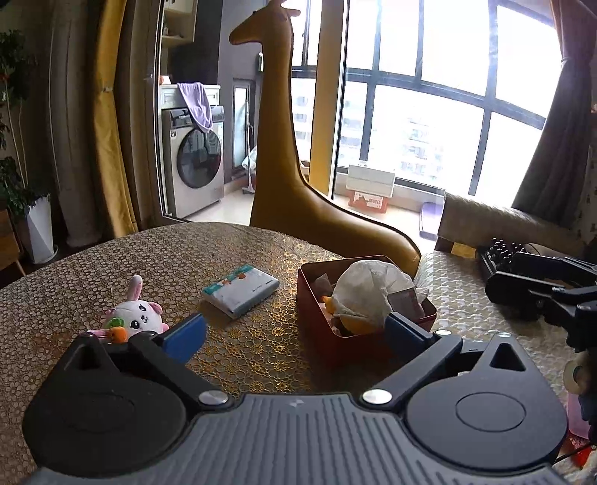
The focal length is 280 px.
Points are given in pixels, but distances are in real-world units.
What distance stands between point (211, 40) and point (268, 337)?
2432mm

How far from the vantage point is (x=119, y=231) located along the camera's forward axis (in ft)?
5.006

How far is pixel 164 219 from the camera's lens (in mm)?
1665

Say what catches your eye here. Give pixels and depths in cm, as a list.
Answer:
- red tin box [309,294]: 42.4 cm
- tissue pack [241,289]: 47.8 cm
- plush bunny [136,317]: 31.6 cm
- white cloth [369,294]: 36.5 cm

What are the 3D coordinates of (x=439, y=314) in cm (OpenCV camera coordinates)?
(31.9, 14.5, 54.6)

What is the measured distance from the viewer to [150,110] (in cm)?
134.3

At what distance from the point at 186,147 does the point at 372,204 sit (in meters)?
1.598

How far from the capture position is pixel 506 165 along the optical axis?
1.929 meters

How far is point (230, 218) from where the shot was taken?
6.932ft

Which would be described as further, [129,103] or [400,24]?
[400,24]

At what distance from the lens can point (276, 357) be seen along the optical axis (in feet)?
1.249

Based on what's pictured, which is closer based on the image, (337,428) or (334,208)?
(337,428)

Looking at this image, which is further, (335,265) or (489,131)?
(489,131)

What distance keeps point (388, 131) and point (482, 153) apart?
3.009ft

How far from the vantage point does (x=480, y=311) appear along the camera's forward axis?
1.790 feet

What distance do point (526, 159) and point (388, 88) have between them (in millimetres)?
1459

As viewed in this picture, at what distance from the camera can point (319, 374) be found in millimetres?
358

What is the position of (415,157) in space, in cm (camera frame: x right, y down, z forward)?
(111.6, -84.2, 232.1)
